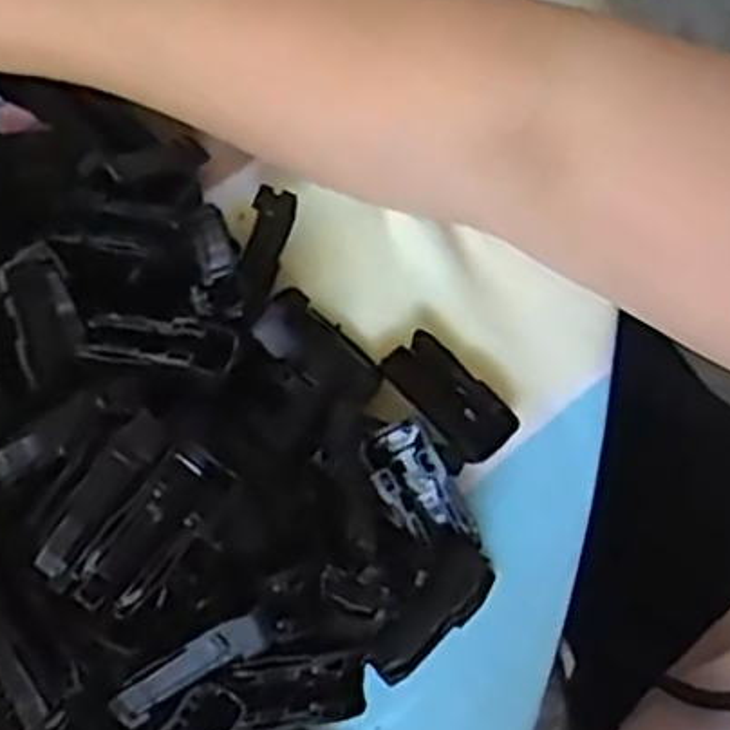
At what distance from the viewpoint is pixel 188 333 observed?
30.7 cm

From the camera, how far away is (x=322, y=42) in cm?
33.0

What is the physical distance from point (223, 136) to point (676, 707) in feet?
0.786

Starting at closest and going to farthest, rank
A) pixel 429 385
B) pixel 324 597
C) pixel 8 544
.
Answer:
pixel 8 544
pixel 324 597
pixel 429 385

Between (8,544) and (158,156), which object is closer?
(8,544)

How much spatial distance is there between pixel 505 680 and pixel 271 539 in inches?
4.01

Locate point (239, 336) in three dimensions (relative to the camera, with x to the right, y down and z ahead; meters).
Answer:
(-0.037, -0.008, 0.310)

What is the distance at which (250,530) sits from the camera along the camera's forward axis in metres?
0.292

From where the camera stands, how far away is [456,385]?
350 millimetres

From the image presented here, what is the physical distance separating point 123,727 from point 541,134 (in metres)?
0.204

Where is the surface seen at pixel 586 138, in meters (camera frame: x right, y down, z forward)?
(0.066, -0.068, 0.315)

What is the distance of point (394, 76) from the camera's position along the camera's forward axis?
1.085 ft

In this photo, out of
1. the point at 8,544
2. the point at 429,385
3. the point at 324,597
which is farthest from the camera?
the point at 429,385

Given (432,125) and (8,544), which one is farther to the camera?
(432,125)

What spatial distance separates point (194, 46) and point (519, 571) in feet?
0.662

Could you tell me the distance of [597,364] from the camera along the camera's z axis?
358mm

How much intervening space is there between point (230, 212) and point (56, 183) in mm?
62

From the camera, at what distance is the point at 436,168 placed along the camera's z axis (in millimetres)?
343

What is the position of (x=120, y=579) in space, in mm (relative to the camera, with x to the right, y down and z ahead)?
(-62, 54, 270)

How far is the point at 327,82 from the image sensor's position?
13.26 inches

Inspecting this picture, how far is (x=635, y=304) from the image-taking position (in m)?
0.330

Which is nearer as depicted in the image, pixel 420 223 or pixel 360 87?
pixel 360 87
